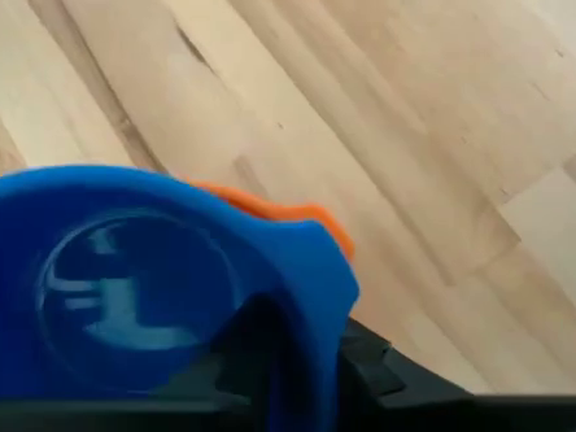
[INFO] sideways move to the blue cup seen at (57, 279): left 6 centimeters
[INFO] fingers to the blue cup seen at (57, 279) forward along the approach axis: 1 centimeter
